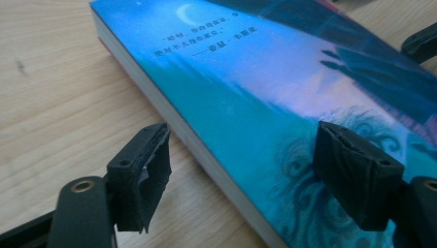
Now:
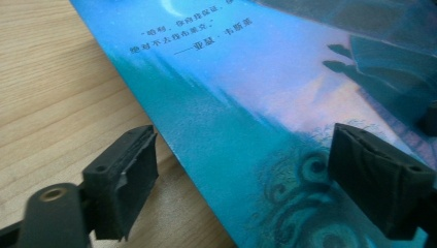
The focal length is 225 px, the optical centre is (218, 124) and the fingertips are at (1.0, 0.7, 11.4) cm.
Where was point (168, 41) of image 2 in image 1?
[186, 45]
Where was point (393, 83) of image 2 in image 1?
[378, 79]
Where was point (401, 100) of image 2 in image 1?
[388, 92]
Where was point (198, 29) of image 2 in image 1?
[211, 35]
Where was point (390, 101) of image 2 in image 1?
[380, 92]
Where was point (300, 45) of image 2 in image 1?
[299, 48]
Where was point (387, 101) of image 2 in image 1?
[378, 92]
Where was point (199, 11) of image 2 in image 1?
[210, 21]
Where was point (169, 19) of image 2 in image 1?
[185, 27]
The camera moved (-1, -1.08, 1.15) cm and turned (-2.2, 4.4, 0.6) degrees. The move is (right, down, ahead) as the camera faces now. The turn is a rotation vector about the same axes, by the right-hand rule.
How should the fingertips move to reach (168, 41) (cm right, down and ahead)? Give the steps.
Same point in image 1: (186, 45)
Lens distortion: small
Corrected for the turn = (186, 45) rotated by (2.2, -4.4, -0.6) degrees = (167, 34)
Parallax in y = 34 - 41 = -7 px, too small to triangulate
Depth ~ 11.1 cm
Right of the camera = (x - centre x) * depth / focal length = (168 - 218) * 11.1 / 225 = -2.5 cm
Down from the camera = (y - centre y) * depth / focal length = (41 - 124) * 11.1 / 225 = -4.1 cm
Offset = (right, down, depth) - fingertips = (-2.5, -4.1, 11.1) - (1.0, 0.7, 11.4) = (-3.5, -4.8, -0.3) cm
Between the fingers? no
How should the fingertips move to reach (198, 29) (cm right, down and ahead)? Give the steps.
Same point in image 1: (211, 35)
Lens distortion: small
Corrected for the turn = (211, 35) rotated by (2.2, -4.4, -0.6) degrees = (192, 24)
Parallax in x = 192 - 198 = -6 px, too small to triangulate
Depth ~ 12.0 cm
Right of the camera = (x - centre x) * depth / focal length = (198 - 218) * 12.0 / 225 = -1.1 cm
Down from the camera = (y - centre y) * depth / focal length = (29 - 124) * 12.0 / 225 = -5.1 cm
Offset = (right, down, depth) - fingertips = (-1.1, -5.1, 12.0) - (1.0, 0.7, 11.4) = (-2.1, -5.8, 0.6) cm
Between the fingers? no
